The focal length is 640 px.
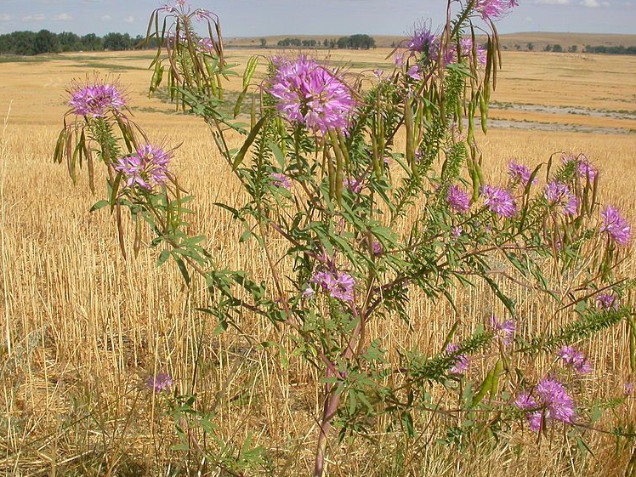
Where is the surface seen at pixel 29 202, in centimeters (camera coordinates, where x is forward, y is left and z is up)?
(607, 273, 34)

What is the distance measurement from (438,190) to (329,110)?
67 centimetres

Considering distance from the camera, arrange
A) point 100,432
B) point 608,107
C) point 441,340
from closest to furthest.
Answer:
point 100,432 → point 441,340 → point 608,107

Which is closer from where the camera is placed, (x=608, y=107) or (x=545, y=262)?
(x=545, y=262)

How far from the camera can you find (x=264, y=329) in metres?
3.29

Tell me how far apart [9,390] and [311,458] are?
50.5 inches

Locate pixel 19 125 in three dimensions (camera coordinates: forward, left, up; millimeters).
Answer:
(17207, 7999, 3036)

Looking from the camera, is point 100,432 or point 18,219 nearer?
point 100,432

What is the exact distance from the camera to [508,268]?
4628 millimetres

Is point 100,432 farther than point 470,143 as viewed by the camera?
Yes

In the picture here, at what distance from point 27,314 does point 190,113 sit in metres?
2.48

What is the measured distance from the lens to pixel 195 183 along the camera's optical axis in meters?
7.22

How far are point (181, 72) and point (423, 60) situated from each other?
551 mm

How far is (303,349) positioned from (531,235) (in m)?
0.71

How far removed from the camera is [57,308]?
3629 mm

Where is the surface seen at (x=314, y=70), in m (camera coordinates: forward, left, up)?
(1.11, 0.01, 0.29)

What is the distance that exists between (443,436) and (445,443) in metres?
0.30

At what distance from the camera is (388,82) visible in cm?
141

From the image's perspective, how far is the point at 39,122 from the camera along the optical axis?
66.9 feet

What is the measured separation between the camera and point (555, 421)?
2043 millimetres

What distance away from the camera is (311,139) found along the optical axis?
4.83 ft

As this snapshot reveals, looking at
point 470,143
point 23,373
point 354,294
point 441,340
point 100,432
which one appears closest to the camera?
point 470,143

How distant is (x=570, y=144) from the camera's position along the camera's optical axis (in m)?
16.3
